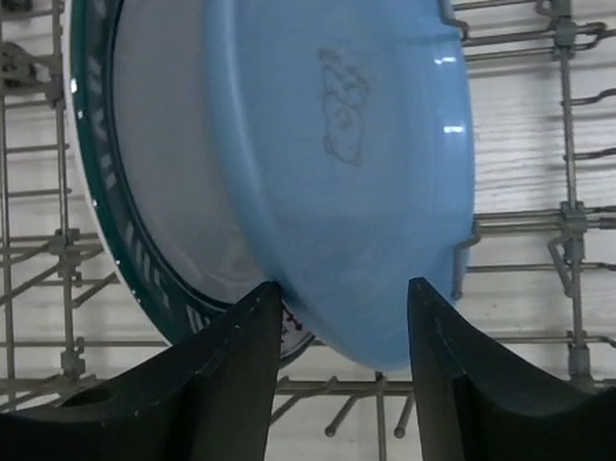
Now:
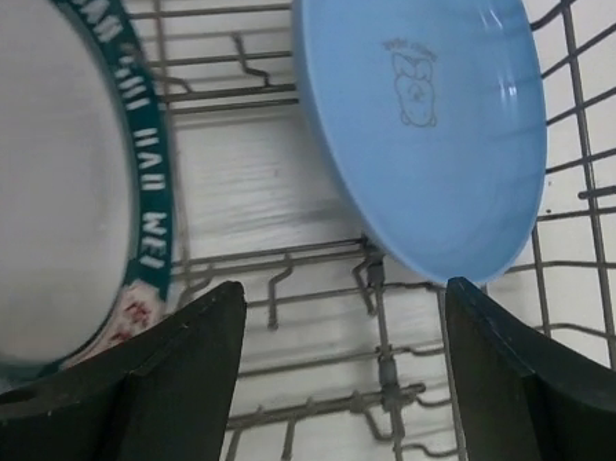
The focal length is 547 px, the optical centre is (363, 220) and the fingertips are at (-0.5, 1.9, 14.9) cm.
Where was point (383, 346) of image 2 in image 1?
[576, 331]
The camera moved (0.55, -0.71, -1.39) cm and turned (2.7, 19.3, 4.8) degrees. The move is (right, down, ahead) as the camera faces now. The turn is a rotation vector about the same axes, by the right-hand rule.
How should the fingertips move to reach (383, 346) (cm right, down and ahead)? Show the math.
Match in image 1: (576, 331)
Lens distortion: small
Corrected for the turn = (576, 331) rotated by (-2.7, -19.3, -4.8) degrees = (392, 340)
Shift in x = 392 − 383 = 9 px, too small to triangulate
Depth by eye ≈ 34.2 cm
Right of the camera = (x − centre x) × depth / focal length = (383 − 363) × 34.2 / 547 = 1.3 cm
Down from the camera = (y − centre y) × depth / focal length = (346 − 220) × 34.2 / 547 = 7.9 cm
From the fingertips = (right, down, depth) − fingertips = (1.3, 7.9, 34.2) − (-0.5, 1.9, 14.9) = (1.8, 6.0, 19.3) cm
Is that point where the fingertips would close? no
